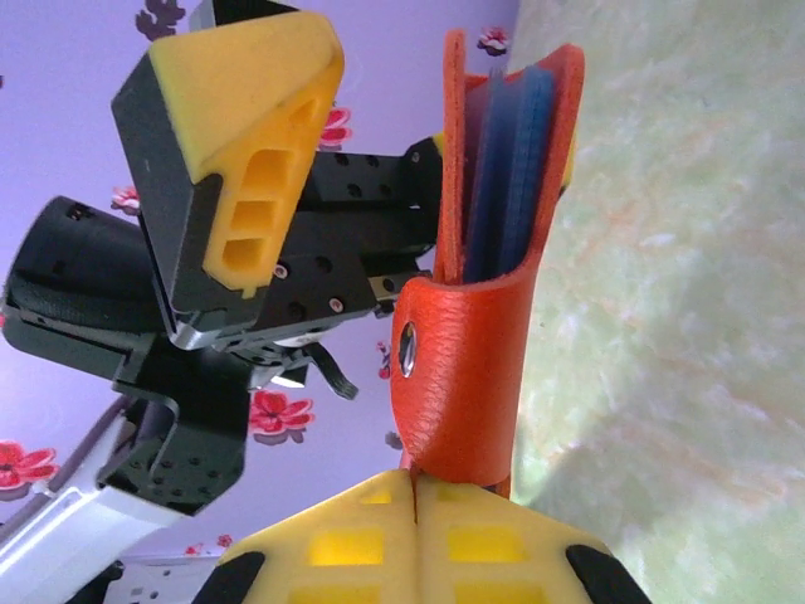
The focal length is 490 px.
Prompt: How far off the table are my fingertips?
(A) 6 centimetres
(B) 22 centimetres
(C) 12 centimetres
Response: B

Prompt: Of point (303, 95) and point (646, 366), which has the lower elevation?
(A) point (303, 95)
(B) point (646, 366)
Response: B

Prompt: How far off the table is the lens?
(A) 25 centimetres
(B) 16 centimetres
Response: A

